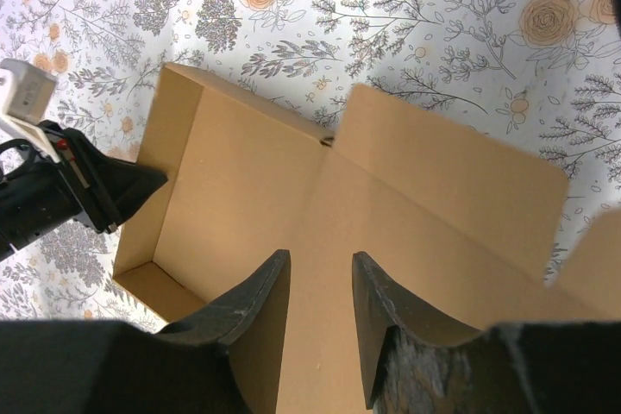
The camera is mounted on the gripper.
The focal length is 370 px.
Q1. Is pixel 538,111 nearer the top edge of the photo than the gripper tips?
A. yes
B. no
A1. A.

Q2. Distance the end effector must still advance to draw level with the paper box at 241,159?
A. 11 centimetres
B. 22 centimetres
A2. B.

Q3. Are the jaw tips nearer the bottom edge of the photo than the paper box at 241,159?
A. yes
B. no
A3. A.

